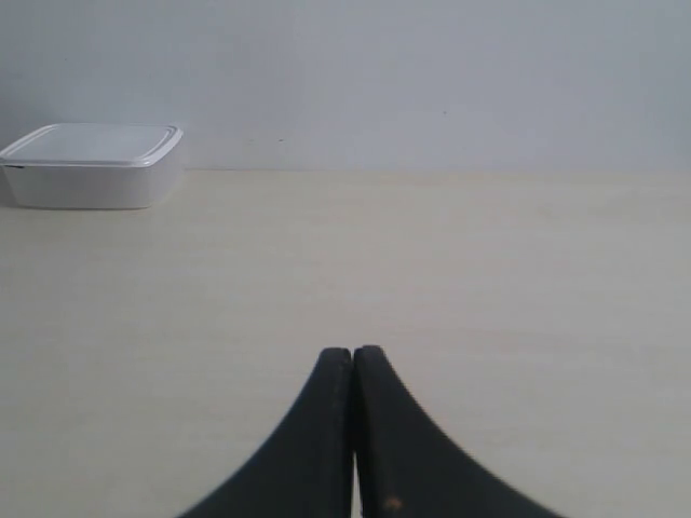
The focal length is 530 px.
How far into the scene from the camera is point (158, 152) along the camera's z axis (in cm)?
60.0

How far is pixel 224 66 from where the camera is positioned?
630 mm

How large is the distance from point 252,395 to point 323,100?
400 millimetres

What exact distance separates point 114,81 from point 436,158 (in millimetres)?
405

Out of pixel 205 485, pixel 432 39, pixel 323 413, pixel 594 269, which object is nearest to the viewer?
pixel 323 413

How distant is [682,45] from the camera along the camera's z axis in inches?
23.33

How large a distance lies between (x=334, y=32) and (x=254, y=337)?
14.54 inches

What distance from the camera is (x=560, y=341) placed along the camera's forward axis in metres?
0.404

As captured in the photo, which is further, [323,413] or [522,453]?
[522,453]

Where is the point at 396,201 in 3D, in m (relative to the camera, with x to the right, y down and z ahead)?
(0.060, -0.042, 0.610)

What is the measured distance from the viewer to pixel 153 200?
0.609m

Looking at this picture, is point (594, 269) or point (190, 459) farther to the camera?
point (594, 269)

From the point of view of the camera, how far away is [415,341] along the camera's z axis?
15.86 inches

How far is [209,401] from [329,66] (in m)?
0.418

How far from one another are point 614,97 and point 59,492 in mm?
654

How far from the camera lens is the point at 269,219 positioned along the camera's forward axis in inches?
22.59

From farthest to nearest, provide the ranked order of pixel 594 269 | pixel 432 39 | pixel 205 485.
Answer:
pixel 432 39
pixel 594 269
pixel 205 485

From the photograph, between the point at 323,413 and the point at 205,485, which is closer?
the point at 323,413

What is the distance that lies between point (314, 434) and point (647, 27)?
0.657 meters

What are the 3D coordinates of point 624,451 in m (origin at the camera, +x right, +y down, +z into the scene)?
(0.167, 0.128, 0.320)

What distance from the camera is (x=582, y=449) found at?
0.322m

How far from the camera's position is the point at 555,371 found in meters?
0.377

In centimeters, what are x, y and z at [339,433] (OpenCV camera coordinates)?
(-0.1, 3.0, 8.3)
